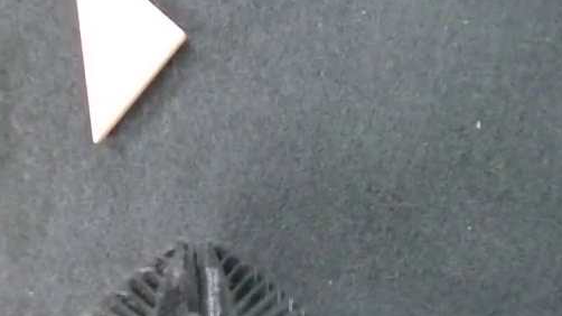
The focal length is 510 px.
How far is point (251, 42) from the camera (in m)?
0.130
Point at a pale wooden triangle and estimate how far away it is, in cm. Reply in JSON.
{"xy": [119, 38], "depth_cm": 12.1}
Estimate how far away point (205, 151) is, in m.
0.134
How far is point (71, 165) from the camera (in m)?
0.133
